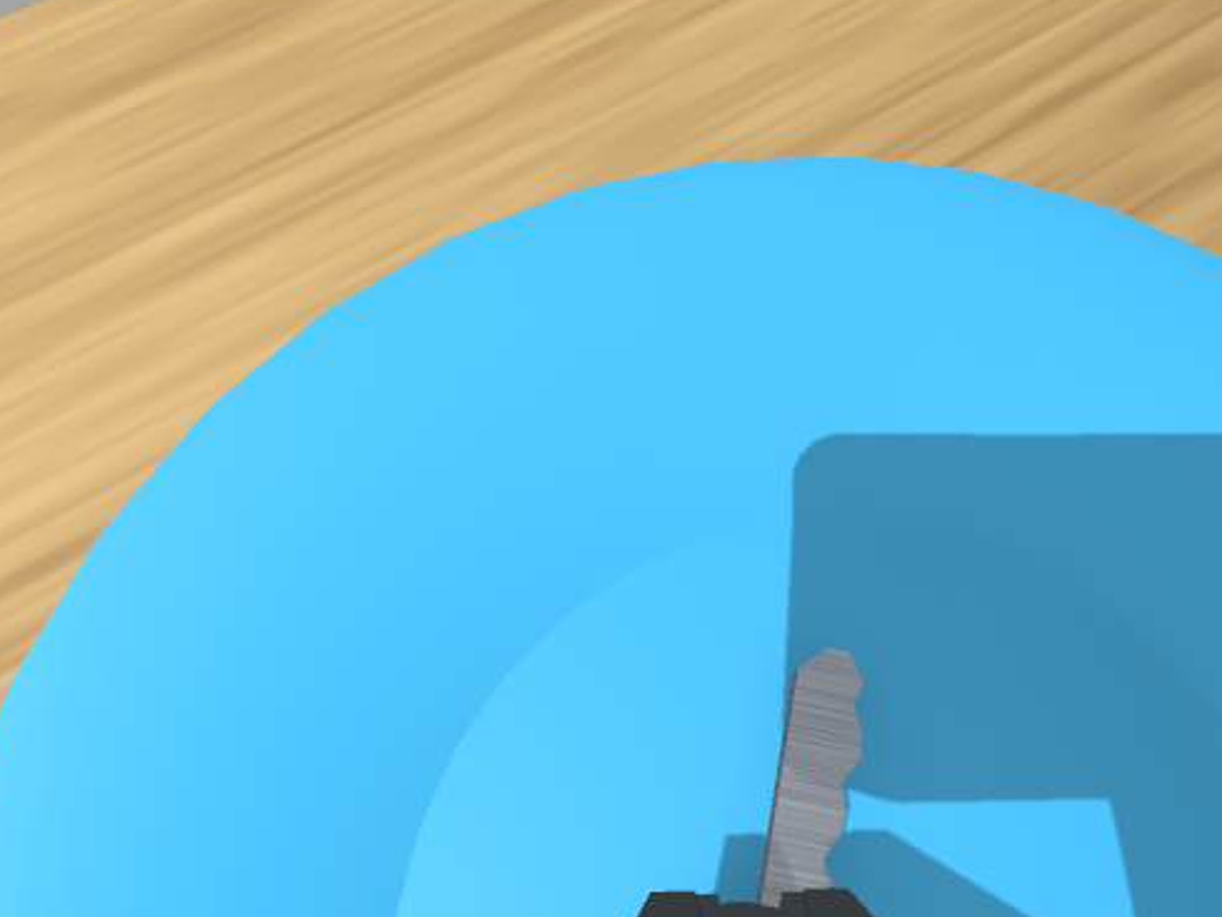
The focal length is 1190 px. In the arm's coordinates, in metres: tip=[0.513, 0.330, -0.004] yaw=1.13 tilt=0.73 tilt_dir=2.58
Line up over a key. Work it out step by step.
Key: pixel (790, 865)
Going straight down, the gripper lands at: (696, 901)
Gap right in the image ≈ 0.010 m
Gap up in the image ≈ 0.004 m
Image right, in the arm's axes = (cos(yaw), sin(yaw)) = (cos(1.13), sin(1.13)) = (0.427, 0.904)
Image up, in the arm's axes = (-sin(yaw), cos(yaw)) = (-0.904, 0.427)
Move = gap right × image right + gap up × image up = 0.010 × (0.427, 0.904) + 0.004 × (-0.904, 0.427) = (0.001, 0.011) m
Target = tip + move = (0.513, 0.330) + (0.001, 0.011) = (0.514, 0.341) m
Distance to move = √(0.001² + 0.011²) = 0.011 m
Lined up before moving (within 0.02 m)? 0.011 < 0.02, so yes
